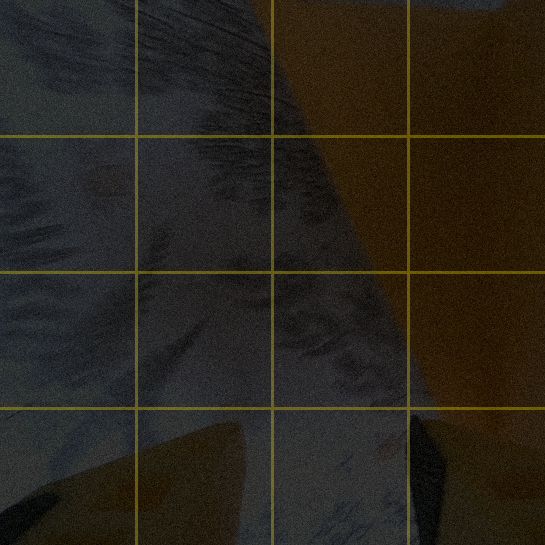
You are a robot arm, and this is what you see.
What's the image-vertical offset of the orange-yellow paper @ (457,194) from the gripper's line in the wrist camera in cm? 3.5 up
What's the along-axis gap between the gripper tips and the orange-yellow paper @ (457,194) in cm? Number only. 6.7
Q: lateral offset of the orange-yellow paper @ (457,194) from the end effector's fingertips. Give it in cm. 4.1 to the right
